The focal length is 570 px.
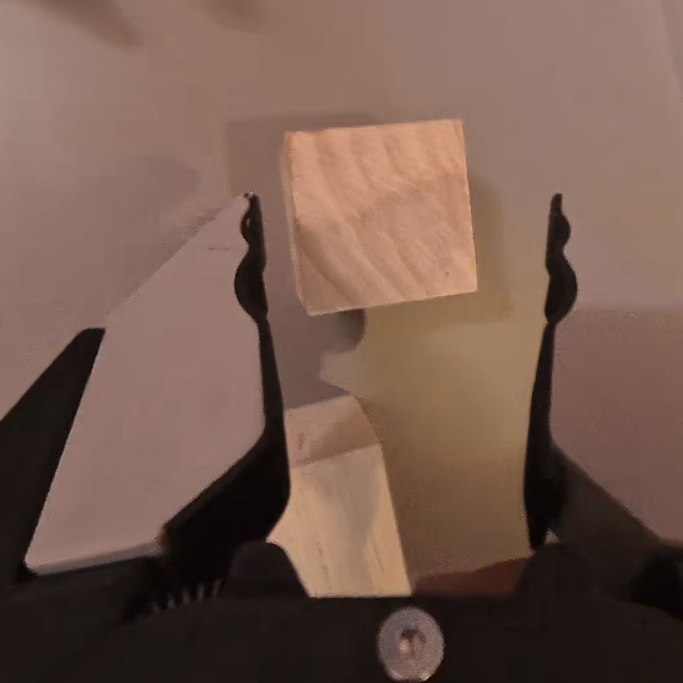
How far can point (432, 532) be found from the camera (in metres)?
0.233

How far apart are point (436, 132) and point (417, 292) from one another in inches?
1.79

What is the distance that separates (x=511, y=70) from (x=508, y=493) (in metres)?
0.167

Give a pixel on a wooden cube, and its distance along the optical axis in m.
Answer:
(380, 215), 0.154 m

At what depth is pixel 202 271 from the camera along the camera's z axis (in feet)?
0.347

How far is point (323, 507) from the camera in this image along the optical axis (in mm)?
171

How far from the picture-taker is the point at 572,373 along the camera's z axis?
81 millimetres

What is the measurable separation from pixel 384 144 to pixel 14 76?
0.121 meters

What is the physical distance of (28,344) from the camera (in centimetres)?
19.9

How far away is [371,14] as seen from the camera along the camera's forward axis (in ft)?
0.621

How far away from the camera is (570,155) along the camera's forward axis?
0.209 meters

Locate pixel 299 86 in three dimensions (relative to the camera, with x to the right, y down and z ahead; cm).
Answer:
(-1.4, -9.0, 19.2)

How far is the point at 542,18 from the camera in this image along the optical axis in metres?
0.196

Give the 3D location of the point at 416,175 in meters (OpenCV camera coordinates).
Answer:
(0.022, -0.047, 0.153)
